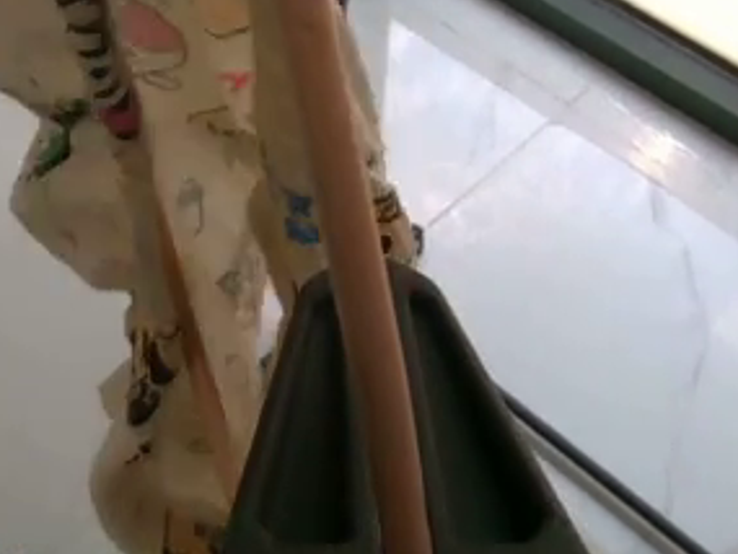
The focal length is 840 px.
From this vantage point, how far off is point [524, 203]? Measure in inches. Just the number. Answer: 48.4
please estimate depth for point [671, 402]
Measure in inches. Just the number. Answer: 43.3
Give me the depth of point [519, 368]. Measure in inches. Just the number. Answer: 44.4
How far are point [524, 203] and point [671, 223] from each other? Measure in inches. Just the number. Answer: 7.9
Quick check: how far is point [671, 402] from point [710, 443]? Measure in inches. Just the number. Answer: 2.6
